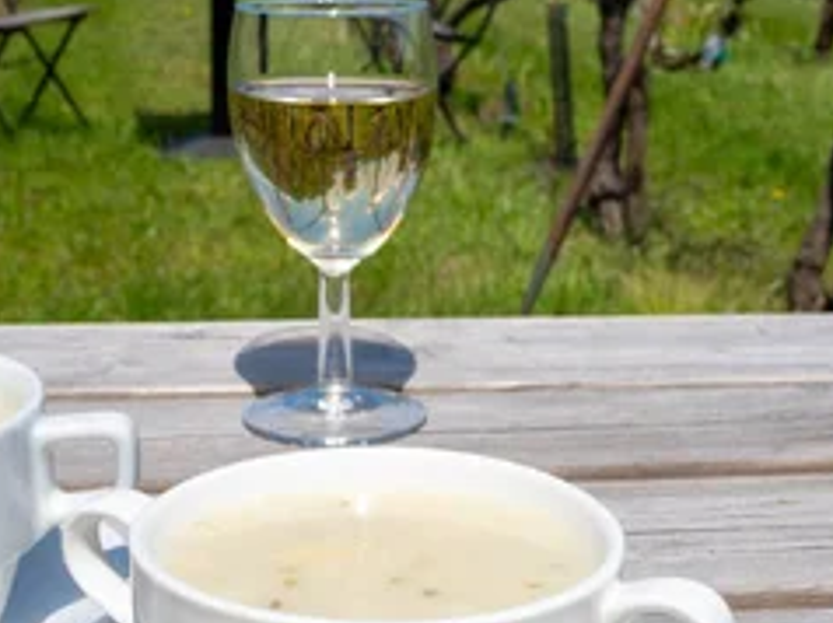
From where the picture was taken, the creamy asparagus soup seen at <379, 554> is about 54.0 cm away.
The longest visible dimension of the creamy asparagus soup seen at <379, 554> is 9.7 cm.
